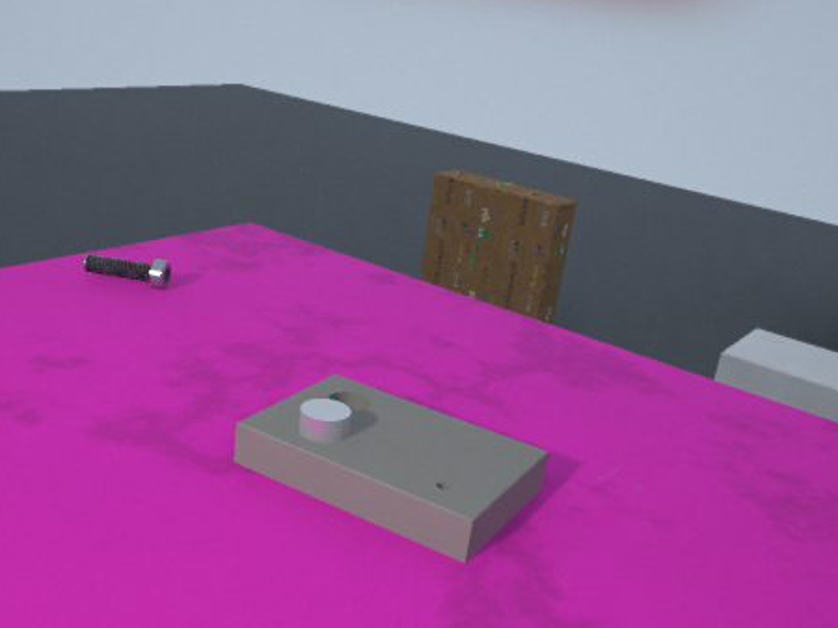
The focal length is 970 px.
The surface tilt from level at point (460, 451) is 0°.
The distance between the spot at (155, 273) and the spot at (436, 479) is 239 mm.
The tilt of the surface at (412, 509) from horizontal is 89°.
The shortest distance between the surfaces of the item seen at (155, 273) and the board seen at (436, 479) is 150 mm.
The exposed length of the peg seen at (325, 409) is 9 mm.
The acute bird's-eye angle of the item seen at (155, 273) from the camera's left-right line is 6°.
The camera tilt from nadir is 71°.
